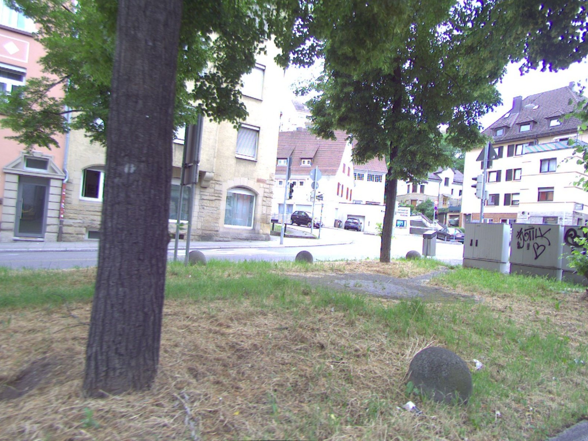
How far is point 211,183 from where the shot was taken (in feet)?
59.6

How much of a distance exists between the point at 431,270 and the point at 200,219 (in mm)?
12355

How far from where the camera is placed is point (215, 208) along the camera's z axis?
60.2ft

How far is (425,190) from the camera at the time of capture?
69580mm

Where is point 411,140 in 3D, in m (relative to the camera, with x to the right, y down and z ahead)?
(2.80, -1.85, 8.82)

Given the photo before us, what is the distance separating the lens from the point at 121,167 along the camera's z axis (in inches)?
90.5

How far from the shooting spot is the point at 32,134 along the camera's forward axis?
236 inches

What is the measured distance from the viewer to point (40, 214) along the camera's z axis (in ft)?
47.7

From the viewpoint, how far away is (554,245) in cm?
955

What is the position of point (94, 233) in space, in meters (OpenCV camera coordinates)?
(-1.33, 0.08, 2.35)

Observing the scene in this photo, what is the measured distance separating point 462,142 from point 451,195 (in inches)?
2657

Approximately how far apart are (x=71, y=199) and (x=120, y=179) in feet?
49.6

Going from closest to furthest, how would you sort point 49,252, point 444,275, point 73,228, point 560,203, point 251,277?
point 251,277, point 444,275, point 49,252, point 73,228, point 560,203

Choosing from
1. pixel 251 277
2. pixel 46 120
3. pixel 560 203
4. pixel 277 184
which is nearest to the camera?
pixel 251 277

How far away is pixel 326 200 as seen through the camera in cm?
4540

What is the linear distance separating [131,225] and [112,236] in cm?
13

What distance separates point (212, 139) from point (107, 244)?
52.0 feet

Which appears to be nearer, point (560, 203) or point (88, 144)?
point (88, 144)

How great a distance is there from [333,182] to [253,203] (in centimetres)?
2701

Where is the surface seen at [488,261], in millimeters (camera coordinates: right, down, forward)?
(5617, 1140, 10806)

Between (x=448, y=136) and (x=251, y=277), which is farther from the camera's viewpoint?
(x=448, y=136)

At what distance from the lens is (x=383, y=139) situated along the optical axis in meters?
9.72

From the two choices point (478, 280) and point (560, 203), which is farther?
point (560, 203)
